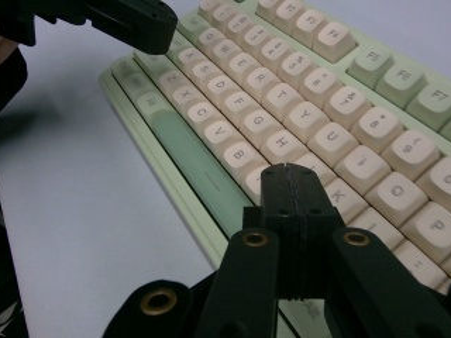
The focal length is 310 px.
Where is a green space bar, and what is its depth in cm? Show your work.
Pixel: (224, 200)
Opposite edges: (188, 180), (216, 159)
Apparent size = sqrt((216 - 188)**2 + (180 - 159)**2) = 35 px
Real size ~ 1.7 cm
Depth = focal length * real size / apparent size = 310 * 1.7 / 35 = 15.1 cm
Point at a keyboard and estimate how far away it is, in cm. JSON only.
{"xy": [275, 88], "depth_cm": 16.4}
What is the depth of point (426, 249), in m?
0.113
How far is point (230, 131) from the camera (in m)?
0.157
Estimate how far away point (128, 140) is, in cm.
20.7
